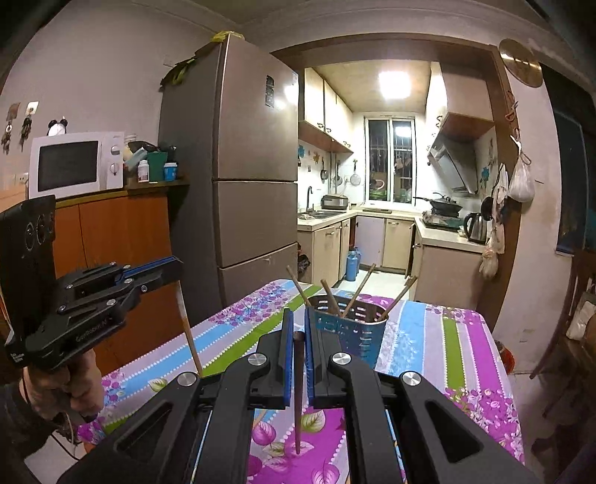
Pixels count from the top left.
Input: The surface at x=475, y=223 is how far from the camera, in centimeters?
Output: roughly 125.5 cm
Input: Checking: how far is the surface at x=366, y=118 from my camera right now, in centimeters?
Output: roughly 296.8 cm
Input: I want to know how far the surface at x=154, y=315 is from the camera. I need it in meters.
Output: roughly 0.861 m
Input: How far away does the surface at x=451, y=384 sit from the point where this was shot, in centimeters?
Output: roughly 31.8 cm
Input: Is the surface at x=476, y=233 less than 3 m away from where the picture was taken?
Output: yep
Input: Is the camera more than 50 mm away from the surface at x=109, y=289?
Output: yep
